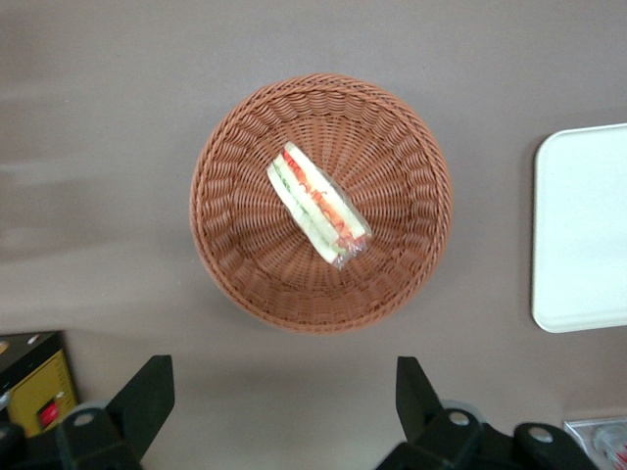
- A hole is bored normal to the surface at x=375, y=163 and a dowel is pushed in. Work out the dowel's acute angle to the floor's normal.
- 12°
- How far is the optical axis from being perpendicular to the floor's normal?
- 77°
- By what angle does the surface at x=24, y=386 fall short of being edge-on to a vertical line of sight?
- 3°
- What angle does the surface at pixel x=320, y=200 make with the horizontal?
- 40°
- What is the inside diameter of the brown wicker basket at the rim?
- 0.273 m
